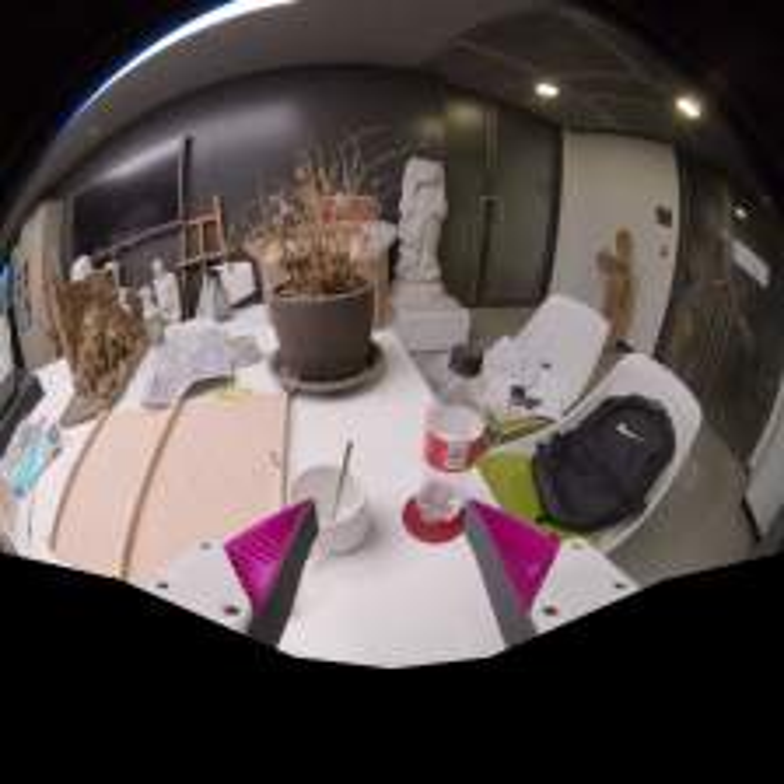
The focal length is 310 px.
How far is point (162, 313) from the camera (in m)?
1.880
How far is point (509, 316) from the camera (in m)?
3.239
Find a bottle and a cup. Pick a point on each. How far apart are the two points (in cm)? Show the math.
Bottle: pixel (456, 414), depth: about 28.2 cm
Cup: pixel (320, 484), depth: about 36.7 cm
Difference across the image: about 18.0 cm
Depth difference = 36.7 - 28.2 = 8.5 cm
Distance = sqrt(difference across the image^2 + depth difference^2) = sqrt(18.0^2 + 8.5^2) = 19.9 cm
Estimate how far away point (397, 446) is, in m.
0.511
